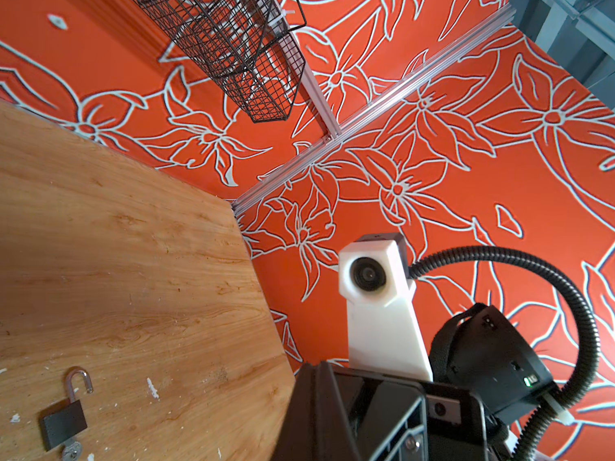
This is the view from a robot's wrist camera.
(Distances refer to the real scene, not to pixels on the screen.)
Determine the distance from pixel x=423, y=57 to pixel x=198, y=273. 77.8 centimeters
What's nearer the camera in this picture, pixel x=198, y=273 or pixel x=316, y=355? Pixel x=198, y=273
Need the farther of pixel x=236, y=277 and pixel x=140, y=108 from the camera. Pixel x=236, y=277
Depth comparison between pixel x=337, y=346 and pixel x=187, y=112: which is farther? Pixel x=337, y=346
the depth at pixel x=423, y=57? 73.6 centimeters
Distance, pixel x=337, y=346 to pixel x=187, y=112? 64.8 centimeters
